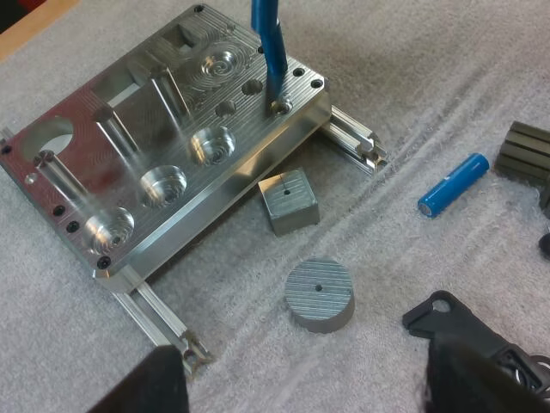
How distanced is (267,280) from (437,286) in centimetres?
13.2

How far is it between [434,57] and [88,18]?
1.354 feet

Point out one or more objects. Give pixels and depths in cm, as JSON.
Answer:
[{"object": "loose blue cylinder", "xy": [453, 184], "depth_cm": 42.2}, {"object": "fixture", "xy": [155, 146], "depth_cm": 43.6}]

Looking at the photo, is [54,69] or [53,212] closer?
[53,212]

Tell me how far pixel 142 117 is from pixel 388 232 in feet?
0.763

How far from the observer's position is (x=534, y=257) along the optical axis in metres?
0.394

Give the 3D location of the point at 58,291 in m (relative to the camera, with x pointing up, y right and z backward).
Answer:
(-0.064, -0.193, -0.449)

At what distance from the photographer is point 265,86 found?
45.1cm

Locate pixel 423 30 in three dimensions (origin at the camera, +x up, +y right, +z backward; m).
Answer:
(0.188, 0.139, -0.533)

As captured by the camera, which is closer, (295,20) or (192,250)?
(192,250)

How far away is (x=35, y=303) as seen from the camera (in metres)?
0.447

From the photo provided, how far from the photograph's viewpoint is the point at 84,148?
0.448m

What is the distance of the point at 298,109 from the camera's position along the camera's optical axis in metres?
0.432

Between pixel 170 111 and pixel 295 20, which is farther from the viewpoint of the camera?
pixel 295 20

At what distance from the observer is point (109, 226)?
409 millimetres

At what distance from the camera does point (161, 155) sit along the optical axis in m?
0.431

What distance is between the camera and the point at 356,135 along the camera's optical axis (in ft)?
1.500

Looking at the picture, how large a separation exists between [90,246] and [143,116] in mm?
125
